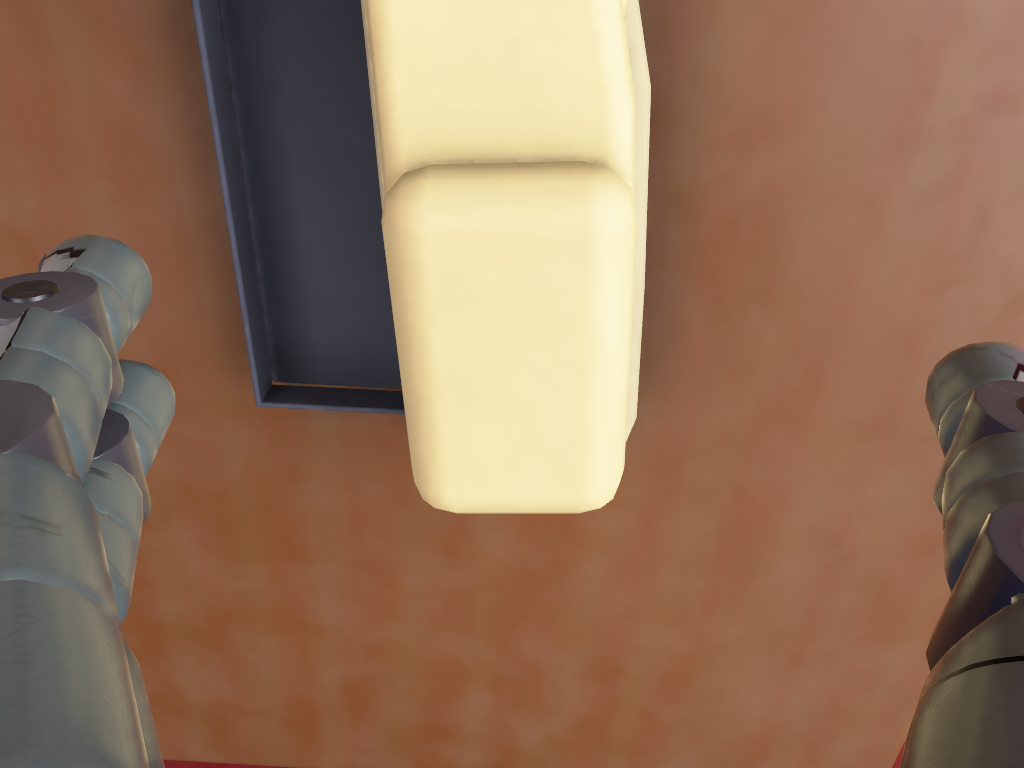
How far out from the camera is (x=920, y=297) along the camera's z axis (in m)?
0.332

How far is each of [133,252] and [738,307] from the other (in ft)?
0.897

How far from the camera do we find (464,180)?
8.46 inches

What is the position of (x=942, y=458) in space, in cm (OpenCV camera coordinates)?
(21.9, 3.8, 37.5)

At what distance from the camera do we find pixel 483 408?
24.4 centimetres

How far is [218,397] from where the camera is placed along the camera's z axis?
0.373m

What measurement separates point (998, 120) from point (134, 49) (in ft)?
1.132

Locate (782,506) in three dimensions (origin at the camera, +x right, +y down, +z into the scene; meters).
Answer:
(0.145, 0.066, 0.394)

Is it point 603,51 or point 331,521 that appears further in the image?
point 331,521

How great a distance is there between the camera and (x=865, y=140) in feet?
0.982

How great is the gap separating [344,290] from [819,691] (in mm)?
384

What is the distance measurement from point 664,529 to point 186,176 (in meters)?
0.295

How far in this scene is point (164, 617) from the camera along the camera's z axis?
456 mm

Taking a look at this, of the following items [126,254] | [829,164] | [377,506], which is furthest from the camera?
[377,506]

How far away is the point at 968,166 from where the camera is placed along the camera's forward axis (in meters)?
0.303

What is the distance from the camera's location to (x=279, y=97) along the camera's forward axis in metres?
0.296

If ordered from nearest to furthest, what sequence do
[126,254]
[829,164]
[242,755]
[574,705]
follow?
[126,254] → [829,164] → [574,705] → [242,755]

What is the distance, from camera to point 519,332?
0.230 m

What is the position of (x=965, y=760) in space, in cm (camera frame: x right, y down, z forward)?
(3.6, 3.0, 5.8)

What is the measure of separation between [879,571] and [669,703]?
15.9cm

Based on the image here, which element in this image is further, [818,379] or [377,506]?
[377,506]

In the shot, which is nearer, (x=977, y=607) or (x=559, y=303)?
(x=977, y=607)

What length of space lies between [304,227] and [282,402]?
8.1 centimetres
